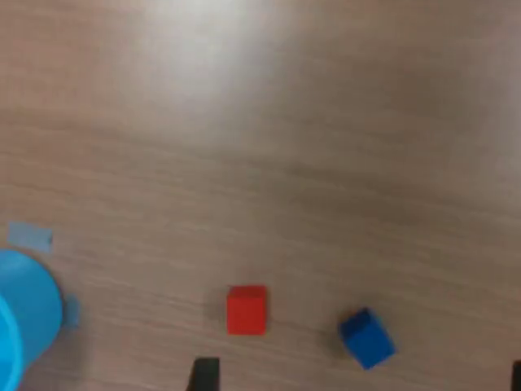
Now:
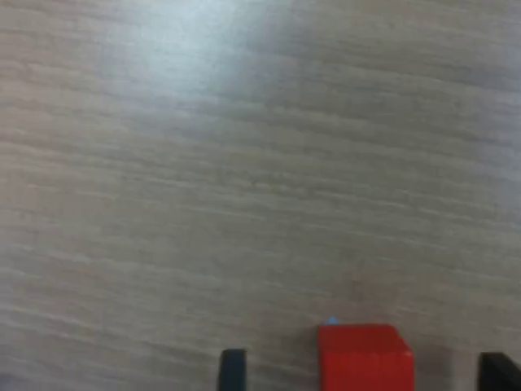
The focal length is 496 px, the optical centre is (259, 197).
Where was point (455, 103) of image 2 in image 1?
[294, 185]
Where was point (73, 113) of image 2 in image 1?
[115, 185]
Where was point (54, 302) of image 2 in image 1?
[107, 273]
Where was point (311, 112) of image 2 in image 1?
[227, 187]
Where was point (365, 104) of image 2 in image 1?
[253, 184]
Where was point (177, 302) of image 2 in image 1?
[165, 274]
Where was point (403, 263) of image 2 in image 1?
[270, 258]
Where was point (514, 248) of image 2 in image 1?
[320, 252]
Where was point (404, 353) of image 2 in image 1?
[259, 299]
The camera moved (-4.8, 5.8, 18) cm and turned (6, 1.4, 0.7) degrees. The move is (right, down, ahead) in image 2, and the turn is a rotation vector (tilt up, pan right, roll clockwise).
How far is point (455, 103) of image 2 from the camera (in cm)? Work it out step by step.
Same point in image 1: (294, 185)
Lens distortion: small
Without the rotation = (294, 185) rotated by (-6, -1.4, -0.7) degrees = (282, 237)
Disparity in x = 282 - 455 = -173 px
Pixels from centre = 282 - 259 = 23 px
Depth = (focal length · move right - pixels from centre · move ahead) / disparity = (496 · (-4.8) - 23 · 18) / (-173) = (-2380.8 - 414) / (-173) = -2794.8 / (-173) = 16.2 cm
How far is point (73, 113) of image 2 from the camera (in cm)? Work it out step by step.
Same point in image 1: (115, 185)
Lens distortion: small
Without the rotation = (115, 185) rotated by (-6, -1.4, -0.7) degrees = (101, 239)
Disparity in y = 239 - 113 = 126 px
Pixels from centre = 239 - 197 = 42 px
Depth = (focal length · move down - pixels from centre · move ahead) / disparity = (496 · 5.8 - 42 · 18) / 126 = (2876.8 - 756) / 126 = 2120.8 / 126 = 16.8 cm
